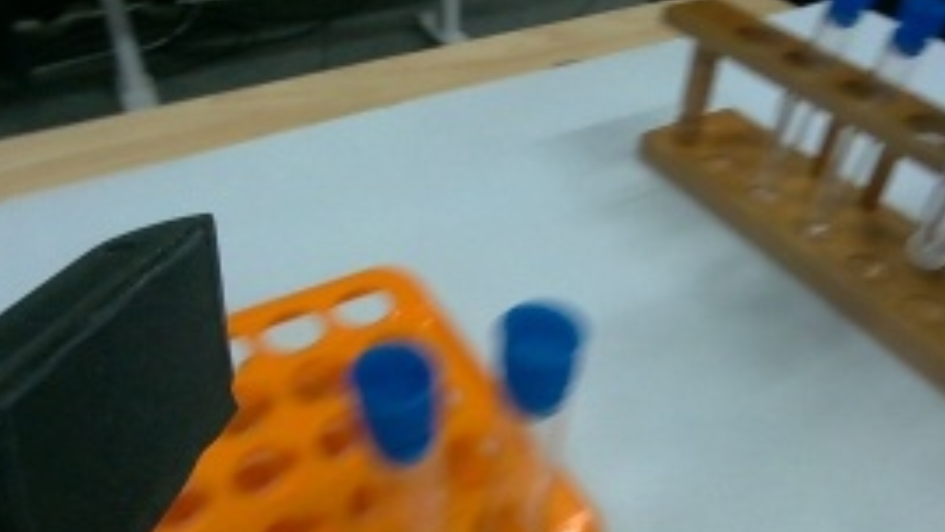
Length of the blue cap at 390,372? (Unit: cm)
2.1cm

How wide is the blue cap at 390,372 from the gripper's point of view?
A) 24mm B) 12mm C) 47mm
B) 12mm

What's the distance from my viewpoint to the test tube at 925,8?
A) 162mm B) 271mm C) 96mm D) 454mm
B) 271mm

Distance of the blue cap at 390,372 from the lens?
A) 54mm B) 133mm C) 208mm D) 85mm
B) 133mm

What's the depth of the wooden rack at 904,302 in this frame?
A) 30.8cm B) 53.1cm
A) 30.8cm

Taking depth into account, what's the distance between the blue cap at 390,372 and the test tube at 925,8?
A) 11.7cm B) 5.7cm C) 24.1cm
C) 24.1cm

